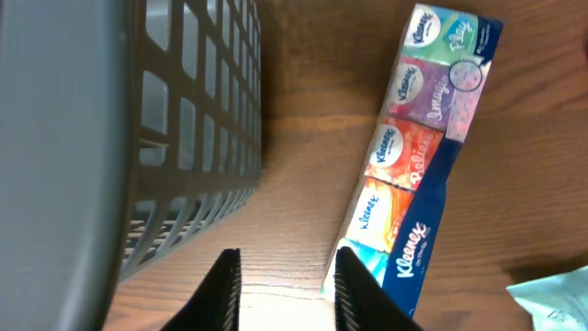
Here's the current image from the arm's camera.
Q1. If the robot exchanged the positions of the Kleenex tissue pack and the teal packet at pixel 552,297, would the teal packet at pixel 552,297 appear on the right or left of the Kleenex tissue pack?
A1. left

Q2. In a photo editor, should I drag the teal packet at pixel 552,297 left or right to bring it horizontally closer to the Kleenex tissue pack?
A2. left

